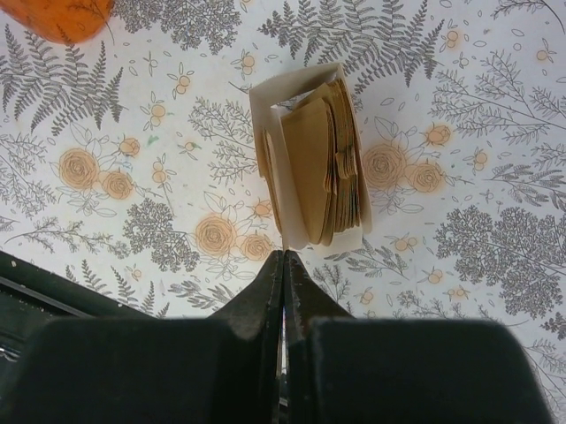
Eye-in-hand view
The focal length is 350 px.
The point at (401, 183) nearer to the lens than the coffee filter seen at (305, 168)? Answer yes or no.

No

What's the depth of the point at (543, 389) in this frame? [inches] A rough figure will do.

Approximately 14 inches

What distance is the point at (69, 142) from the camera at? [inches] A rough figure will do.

Approximately 13 inches

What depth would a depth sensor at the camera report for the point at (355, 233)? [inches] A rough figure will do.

Approximately 13 inches

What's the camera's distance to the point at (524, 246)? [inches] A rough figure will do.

Approximately 13 inches

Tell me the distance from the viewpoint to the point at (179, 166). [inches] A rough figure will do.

Approximately 13 inches

